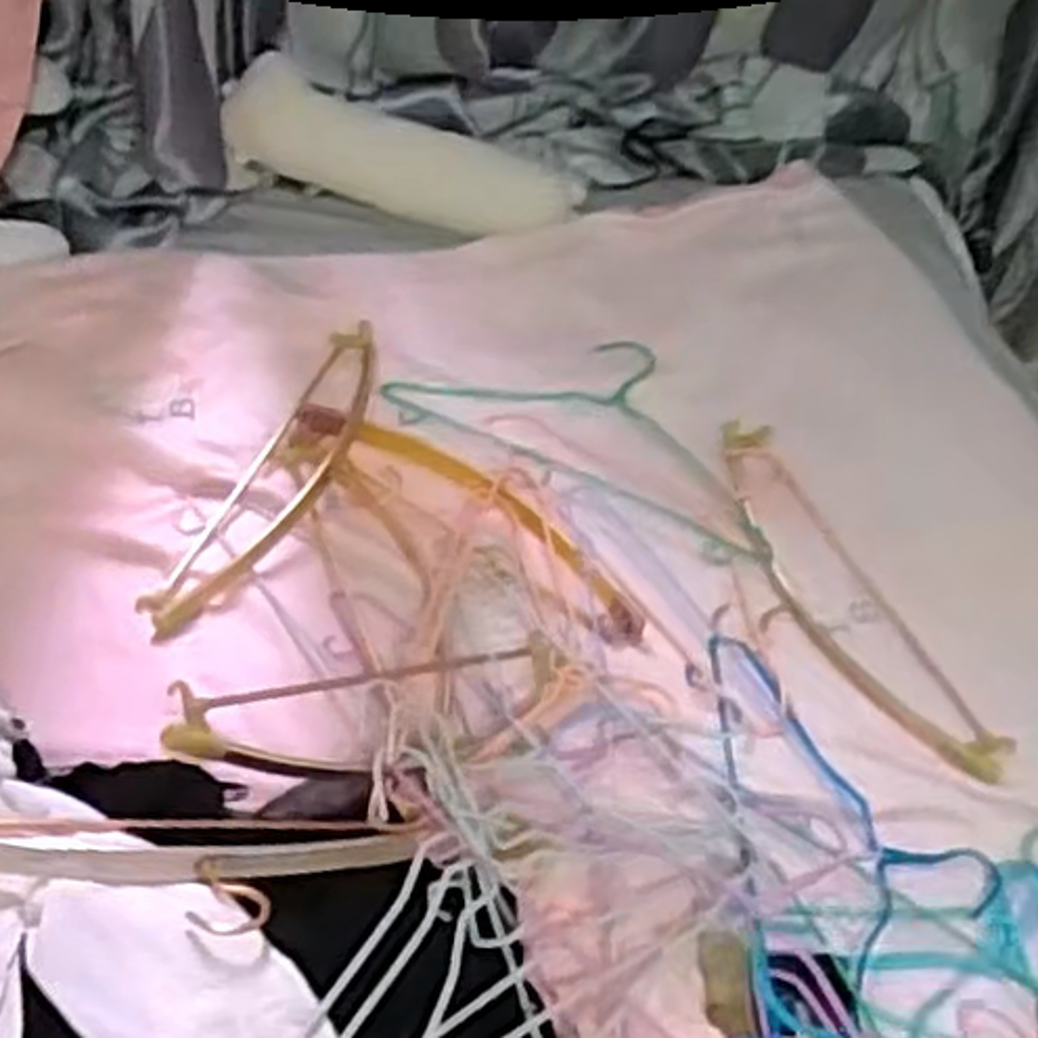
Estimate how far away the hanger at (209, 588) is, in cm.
118.7
